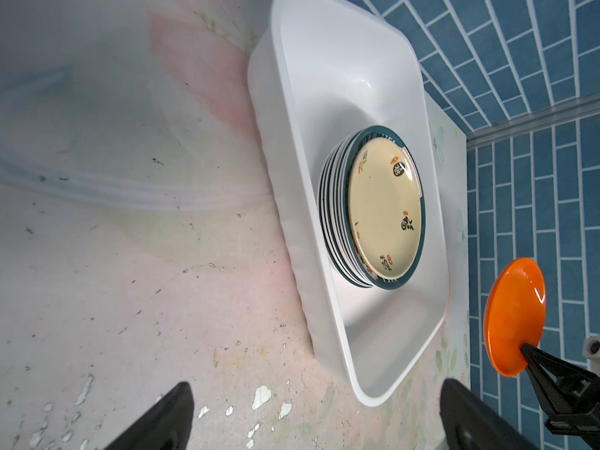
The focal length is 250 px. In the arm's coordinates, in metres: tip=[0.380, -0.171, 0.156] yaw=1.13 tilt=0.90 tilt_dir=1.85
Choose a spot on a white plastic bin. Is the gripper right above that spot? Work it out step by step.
White plastic bin: at (316, 66)
Spot straight below the gripper: (183, 327)
Gap right in the picture: about 0.123 m
Gap up in the picture: about 0.255 m
Picture right, in the arm's axes = (cos(yaw), sin(yaw)) = (cos(1.13), sin(1.13)) = (0.427, 0.904)
Picture up, in the arm's axes = (-sin(yaw), cos(yaw)) = (-0.904, 0.427)
Move = gap right * picture right + gap up * picture up = 0.123 * (0.427, 0.904) + 0.255 * (-0.904, 0.427) = (-0.178, 0.220) m
New position = tip + move = (0.380, -0.171) + (-0.178, 0.220) = (0.202, 0.049) m
Distance to move = sqrt((-0.178)^2 + 0.220^2) = 0.283 m
Lined up (within 0.02 m)? 0.283 >= 0.02, so no
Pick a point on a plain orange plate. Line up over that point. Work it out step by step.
Plain orange plate: at (515, 315)
Spot straight below the gripper: (183, 327)
Gap right in the picture: about 0.385 m
Gap up in the picture: about -0.022 m (as if seen from straight overhead; perspective puts the point's pixel above the landing spot)
Picture right, in the arm's axes = (cos(yaw), sin(yaw)) = (cos(1.13), sin(1.13)) = (0.427, 0.904)
Picture up, in the arm's axes = (-sin(yaw), cos(yaw)) = (-0.904, 0.427)
Move = gap right * picture right + gap up * picture up = 0.385 * (0.427, 0.904) + (-0.022) * (-0.904, 0.427) = (0.184, 0.339) m
New position = tip + move = (0.380, -0.171) + (0.184, 0.339) = (0.564, 0.168) m
Distance to move = sqrt(0.184^2 + 0.339^2) = 0.386 m
Lined up before the move (within 0.02 m)? 0.386 >= 0.02, so no
